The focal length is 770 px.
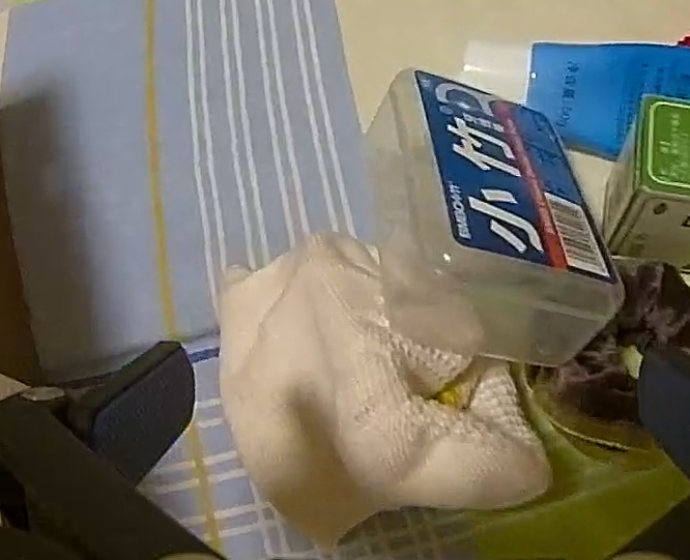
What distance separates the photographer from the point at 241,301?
23.2cm

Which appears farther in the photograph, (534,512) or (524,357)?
(534,512)

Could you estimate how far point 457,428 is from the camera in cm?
18.4

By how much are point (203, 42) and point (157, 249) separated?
0.088 metres

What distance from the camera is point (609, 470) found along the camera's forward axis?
0.223 meters

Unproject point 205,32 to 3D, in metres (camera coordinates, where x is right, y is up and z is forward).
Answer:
(-0.057, 0.097, 0.294)

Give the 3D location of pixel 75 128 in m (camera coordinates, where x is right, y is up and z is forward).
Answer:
(-0.107, 0.056, 0.286)

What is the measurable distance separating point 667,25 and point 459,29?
8.3 centimetres

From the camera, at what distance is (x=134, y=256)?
26.6cm

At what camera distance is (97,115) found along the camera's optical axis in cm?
28.8

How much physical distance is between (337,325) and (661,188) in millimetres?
92

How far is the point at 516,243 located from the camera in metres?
0.180

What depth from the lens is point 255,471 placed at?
0.221m

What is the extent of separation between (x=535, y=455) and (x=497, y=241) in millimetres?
55

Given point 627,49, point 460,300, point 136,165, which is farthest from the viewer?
point 136,165

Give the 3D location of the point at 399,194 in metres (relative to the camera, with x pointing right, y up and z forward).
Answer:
(0.014, 0.022, 0.201)

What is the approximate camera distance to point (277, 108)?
27.9 cm

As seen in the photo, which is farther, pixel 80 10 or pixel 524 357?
pixel 80 10

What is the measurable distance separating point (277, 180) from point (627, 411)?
142mm

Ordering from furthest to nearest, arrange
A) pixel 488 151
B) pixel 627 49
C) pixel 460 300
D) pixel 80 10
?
pixel 80 10 > pixel 627 49 > pixel 488 151 > pixel 460 300

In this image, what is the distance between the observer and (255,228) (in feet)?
0.866

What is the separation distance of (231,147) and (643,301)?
153 mm
